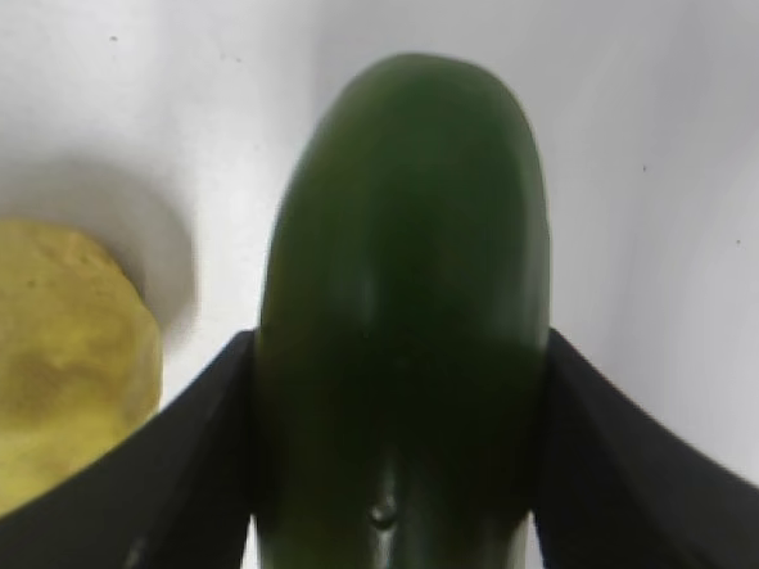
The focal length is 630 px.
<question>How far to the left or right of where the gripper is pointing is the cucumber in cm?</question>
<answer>right 0.1 cm</answer>
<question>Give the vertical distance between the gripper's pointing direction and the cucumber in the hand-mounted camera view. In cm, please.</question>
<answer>up 2.6 cm</answer>
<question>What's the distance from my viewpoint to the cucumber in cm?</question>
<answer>approx. 8.6 cm</answer>
